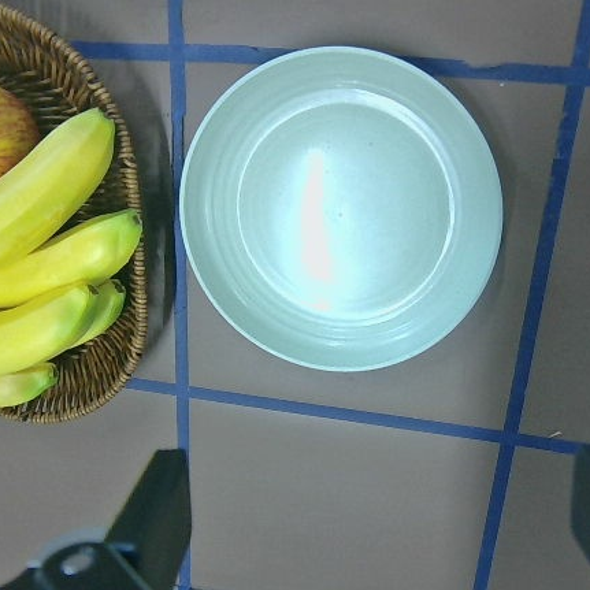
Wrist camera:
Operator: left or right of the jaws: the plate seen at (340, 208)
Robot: left
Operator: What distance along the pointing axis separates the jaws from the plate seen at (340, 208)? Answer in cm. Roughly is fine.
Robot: 26 cm
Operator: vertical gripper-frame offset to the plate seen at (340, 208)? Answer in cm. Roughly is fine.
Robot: up 5 cm
